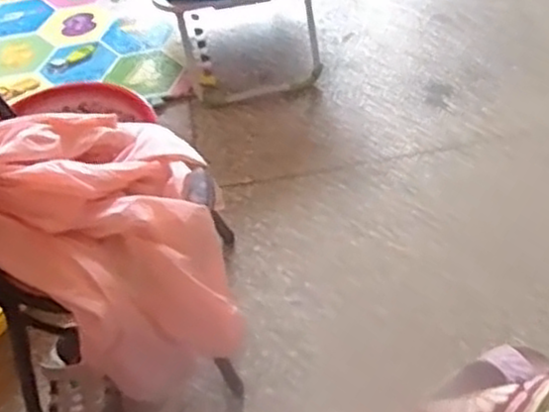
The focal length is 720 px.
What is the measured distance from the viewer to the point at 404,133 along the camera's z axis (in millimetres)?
1487

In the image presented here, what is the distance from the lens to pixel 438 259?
1282 millimetres

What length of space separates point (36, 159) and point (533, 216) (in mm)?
834

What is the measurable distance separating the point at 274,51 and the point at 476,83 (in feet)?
1.56

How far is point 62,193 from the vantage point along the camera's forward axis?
95.4 cm

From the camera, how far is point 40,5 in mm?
1906

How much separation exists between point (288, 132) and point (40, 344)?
645 millimetres

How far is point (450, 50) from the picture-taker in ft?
5.37

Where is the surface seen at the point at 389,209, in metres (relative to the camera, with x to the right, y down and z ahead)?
(0.222, 0.006, 1.362)

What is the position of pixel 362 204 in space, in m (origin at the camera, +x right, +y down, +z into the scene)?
(0.171, -0.004, 1.379)

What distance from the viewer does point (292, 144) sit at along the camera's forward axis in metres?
1.52

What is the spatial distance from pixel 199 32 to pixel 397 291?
867 millimetres

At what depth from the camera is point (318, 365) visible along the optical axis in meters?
1.18

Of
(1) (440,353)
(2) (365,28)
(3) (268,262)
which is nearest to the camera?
(1) (440,353)

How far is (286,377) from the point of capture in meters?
1.17

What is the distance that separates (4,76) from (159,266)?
0.96 meters

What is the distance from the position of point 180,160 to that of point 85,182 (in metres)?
0.14

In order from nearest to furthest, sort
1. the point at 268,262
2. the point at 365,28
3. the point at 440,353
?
the point at 440,353
the point at 268,262
the point at 365,28

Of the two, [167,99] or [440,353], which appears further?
[167,99]

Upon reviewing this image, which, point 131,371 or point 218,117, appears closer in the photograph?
point 131,371

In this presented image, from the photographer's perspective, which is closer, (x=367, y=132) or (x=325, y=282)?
(x=325, y=282)

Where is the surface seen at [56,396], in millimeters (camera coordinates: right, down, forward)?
(-321, 281, 1125)

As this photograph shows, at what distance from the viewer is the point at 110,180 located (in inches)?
38.51
